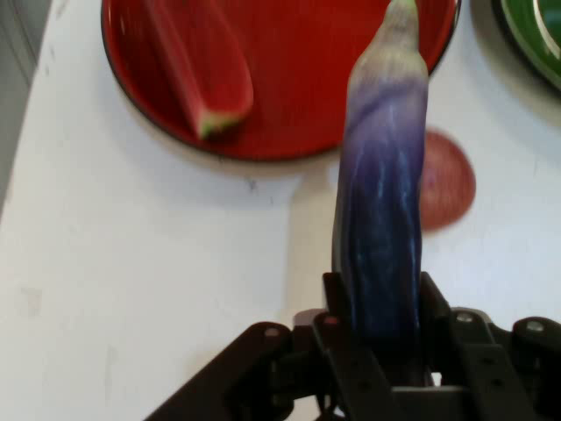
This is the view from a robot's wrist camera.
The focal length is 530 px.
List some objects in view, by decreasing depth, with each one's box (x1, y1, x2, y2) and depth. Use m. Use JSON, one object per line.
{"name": "red plate", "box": [102, 0, 460, 161], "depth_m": 0.381}
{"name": "red watermelon slice", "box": [143, 0, 253, 139], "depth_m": 0.325}

